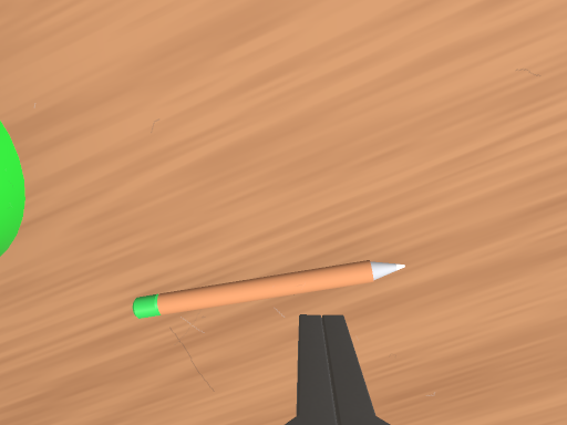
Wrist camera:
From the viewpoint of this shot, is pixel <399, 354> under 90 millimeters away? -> No
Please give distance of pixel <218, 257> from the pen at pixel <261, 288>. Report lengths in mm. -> Around 19 millimeters
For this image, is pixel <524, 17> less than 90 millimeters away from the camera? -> No
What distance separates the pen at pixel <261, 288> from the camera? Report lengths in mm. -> Around 156 millimeters
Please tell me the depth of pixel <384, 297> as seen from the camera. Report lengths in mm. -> Around 165 millimeters
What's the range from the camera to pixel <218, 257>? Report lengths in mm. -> Around 160 millimeters
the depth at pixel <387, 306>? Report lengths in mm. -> Around 166 millimeters
